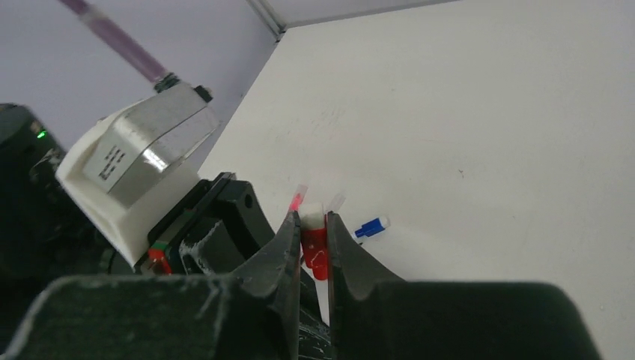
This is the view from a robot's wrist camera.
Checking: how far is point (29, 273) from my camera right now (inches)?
About 6.8 inches.
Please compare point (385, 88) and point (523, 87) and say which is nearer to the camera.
Point (523, 87).
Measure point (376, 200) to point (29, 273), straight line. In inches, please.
About 12.7 inches.
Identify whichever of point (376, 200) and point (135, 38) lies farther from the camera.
Point (135, 38).
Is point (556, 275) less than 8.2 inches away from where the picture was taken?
No.
